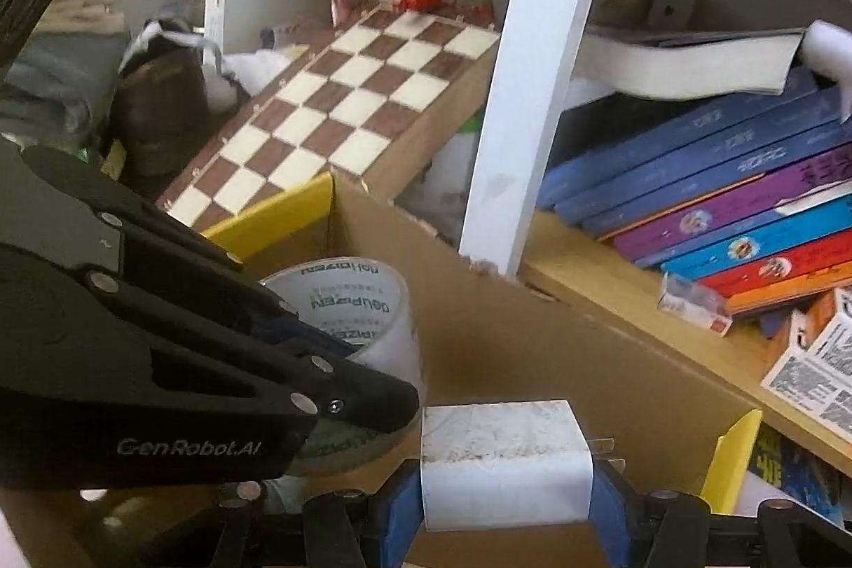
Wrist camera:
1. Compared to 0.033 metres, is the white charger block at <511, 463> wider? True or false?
True.
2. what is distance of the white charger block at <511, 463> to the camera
13.2 centimetres.
